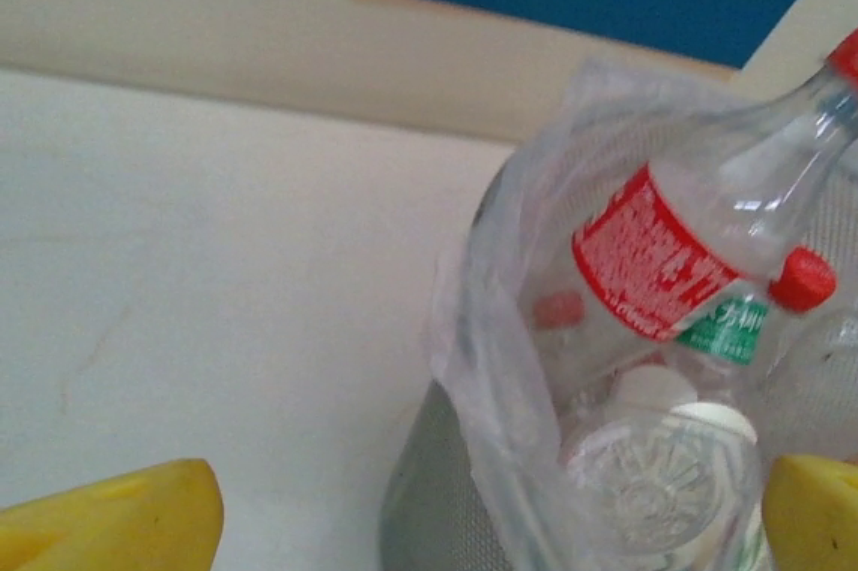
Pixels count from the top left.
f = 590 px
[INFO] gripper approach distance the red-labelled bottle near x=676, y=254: 0.13 metres
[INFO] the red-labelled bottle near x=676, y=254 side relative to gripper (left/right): Right
